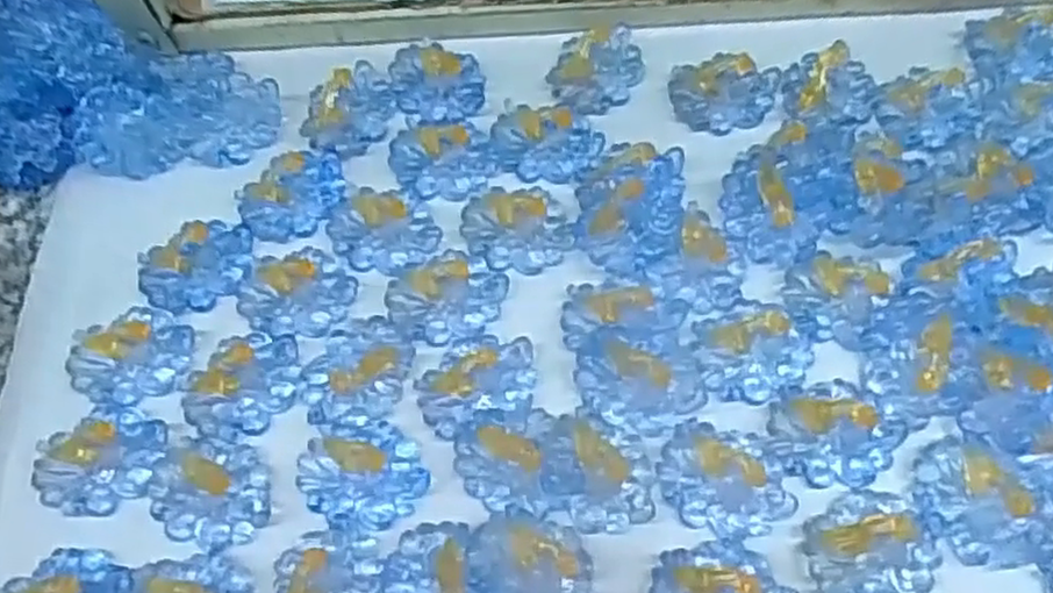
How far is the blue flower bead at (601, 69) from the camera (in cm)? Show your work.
Edges: (546, 75), (644, 74)
Real span ≈ 3.5 cm
Apparent span = √((644 - 546)² + (75 - 74)²) = 98 px
Focal length ≈ 840 px
Depth = focal length · real span / apparent span = 840 · 3.5 / 98 = 30.0 cm
